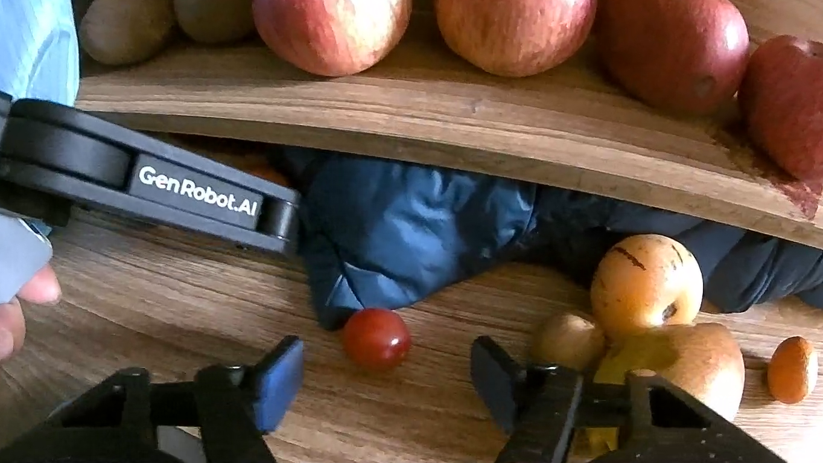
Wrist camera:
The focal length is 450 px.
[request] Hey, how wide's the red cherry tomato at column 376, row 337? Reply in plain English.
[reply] Approximately 0.025 m.
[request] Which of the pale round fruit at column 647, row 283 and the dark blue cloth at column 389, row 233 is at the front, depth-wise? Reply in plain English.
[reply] I'd say the pale round fruit.
